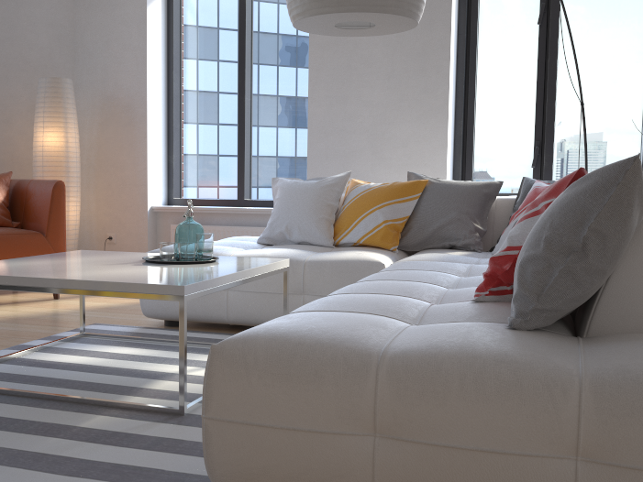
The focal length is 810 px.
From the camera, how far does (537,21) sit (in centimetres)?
578

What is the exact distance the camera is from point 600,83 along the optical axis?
5.80 metres

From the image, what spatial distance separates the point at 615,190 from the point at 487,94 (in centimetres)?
425

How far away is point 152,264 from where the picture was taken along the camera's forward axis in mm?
3310

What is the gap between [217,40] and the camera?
258 inches

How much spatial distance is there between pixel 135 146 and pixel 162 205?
1.78ft

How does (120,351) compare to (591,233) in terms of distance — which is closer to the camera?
(591,233)

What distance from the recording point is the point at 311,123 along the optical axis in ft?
19.4

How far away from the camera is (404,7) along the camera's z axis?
3334 mm

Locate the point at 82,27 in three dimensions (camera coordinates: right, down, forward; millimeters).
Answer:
(-1892, -1694, 6367)

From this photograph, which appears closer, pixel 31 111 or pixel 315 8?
pixel 315 8

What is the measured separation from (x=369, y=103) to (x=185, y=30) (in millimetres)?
1833

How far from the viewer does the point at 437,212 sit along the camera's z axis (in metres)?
4.52

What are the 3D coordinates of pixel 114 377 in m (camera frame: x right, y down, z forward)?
(-0.81, 0.54, 3.14)

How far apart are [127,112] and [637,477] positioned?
535 cm

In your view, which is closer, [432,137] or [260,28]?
[432,137]

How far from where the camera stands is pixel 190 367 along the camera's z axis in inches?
132

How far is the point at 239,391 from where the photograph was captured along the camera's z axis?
6.03 ft

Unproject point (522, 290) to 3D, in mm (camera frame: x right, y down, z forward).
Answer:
(482, 121, 1992)

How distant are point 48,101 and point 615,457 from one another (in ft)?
17.0

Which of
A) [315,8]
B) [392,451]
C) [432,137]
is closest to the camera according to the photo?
[392,451]

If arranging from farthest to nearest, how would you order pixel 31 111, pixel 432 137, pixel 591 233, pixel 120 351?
pixel 31 111
pixel 432 137
pixel 120 351
pixel 591 233

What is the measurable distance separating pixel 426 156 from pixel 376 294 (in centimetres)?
317
